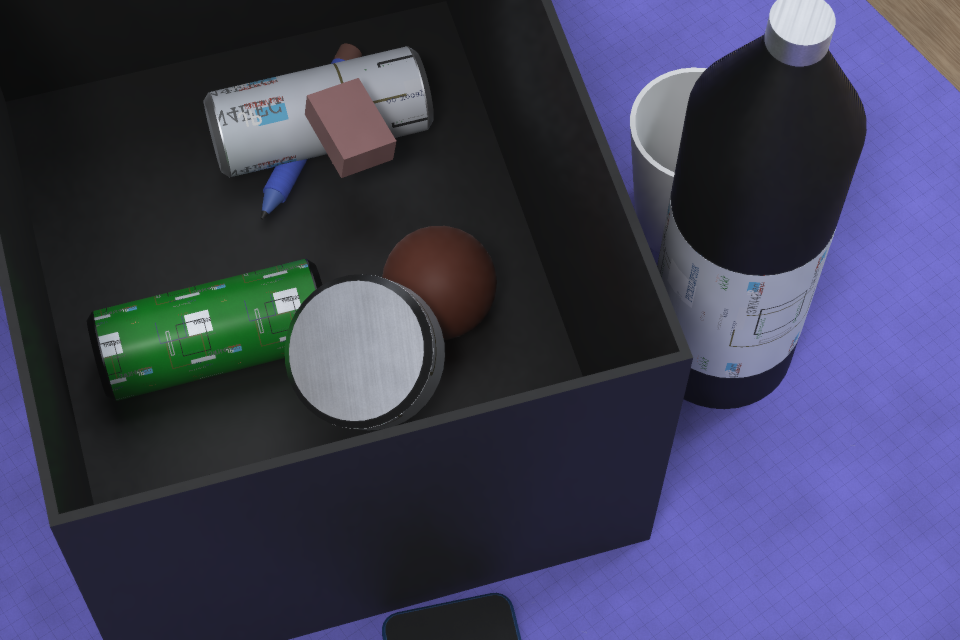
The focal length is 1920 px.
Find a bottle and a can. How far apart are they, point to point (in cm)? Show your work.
Bottle: at (758, 202), depth ≈ 92.5 cm
Can: at (364, 352), depth ≈ 104.7 cm
Difference across the image ≈ 21.1 cm
Depth difference = 104.7 − 92.5 = 12.2 cm
Straight-line distance = √(difference across the image² + depth difference²) = √(21.1² + 12.2²) = 24.4 cm
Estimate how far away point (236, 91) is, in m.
1.158
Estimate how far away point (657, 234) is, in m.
1.149
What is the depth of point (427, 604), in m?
1.059
